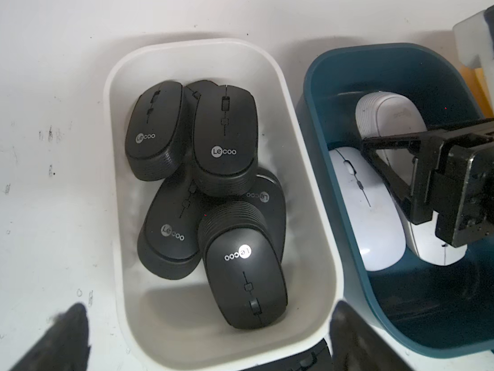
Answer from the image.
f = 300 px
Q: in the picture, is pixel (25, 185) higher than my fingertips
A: yes
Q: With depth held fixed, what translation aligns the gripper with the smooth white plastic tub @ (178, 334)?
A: left by 0.024 meters; down by 0.156 meters
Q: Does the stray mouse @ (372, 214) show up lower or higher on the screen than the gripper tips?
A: higher
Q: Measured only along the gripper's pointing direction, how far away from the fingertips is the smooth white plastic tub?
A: roughly 0.094 meters
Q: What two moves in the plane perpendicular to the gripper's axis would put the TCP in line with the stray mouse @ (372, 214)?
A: right by 0.152 meters; down by 0.092 meters
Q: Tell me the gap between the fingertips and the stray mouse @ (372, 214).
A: roughly 0.238 meters
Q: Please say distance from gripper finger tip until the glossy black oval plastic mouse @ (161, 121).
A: roughly 0.200 meters
